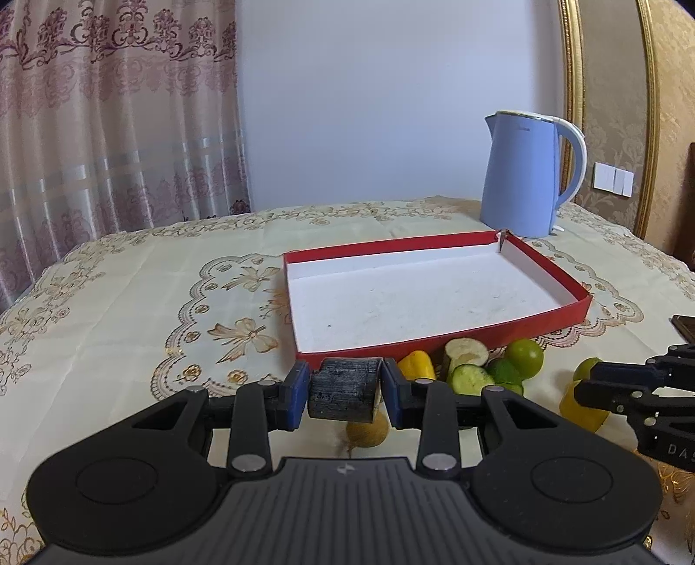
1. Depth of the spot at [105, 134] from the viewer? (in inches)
Approximately 27in
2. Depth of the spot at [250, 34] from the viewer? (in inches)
Approximately 39in
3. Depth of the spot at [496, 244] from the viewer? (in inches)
Approximately 17in
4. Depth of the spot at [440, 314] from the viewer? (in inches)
Approximately 13in
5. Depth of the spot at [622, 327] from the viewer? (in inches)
Approximately 11in
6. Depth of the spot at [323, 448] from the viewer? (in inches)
Approximately 8in
